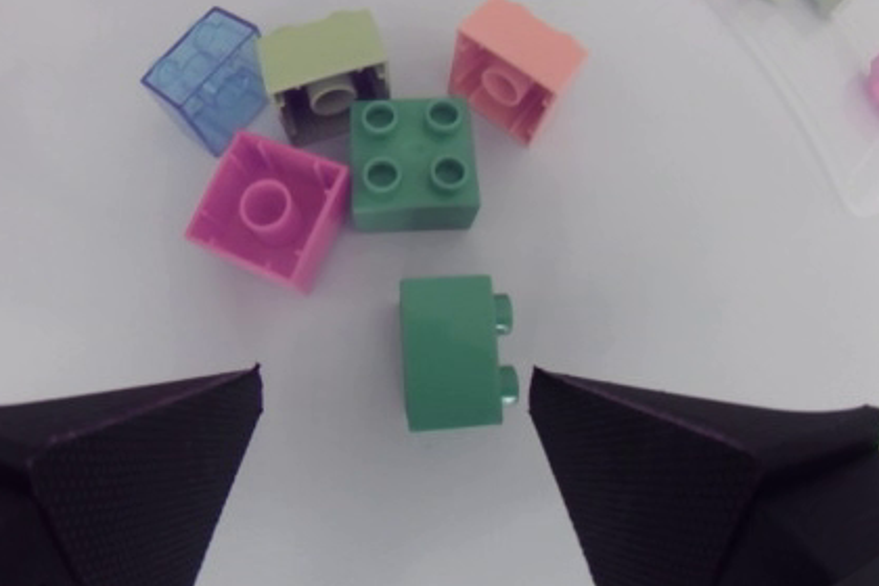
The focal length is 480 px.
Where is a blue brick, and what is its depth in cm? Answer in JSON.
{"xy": [204, 76], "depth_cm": 11.3}
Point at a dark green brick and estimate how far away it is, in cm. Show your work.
Location: (453, 350)
Edge pixels: (454, 277), (463, 427)
Size in the image = √((463 − 454)² + (427 − 277)²) = 150 px
True size ≈ 3.1 cm
Depth = focal length × true size ÷ size in the image = 480 × 3.1 ÷ 150 = 9.9 cm
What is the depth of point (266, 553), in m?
0.110
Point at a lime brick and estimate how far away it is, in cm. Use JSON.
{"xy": [325, 68], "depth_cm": 11.0}
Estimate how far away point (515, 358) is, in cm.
12.3
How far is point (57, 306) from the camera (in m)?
0.126
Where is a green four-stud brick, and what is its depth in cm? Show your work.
Location: (415, 162)
Edge pixels: (350, 167), (473, 162)
Size in the image = √((473 − 350)² + (167 − 162)²) = 123 px
True size ≈ 3.0 cm
Depth = focal length × true size ÷ size in the image = 480 × 3.0 ÷ 123 = 11.7 cm
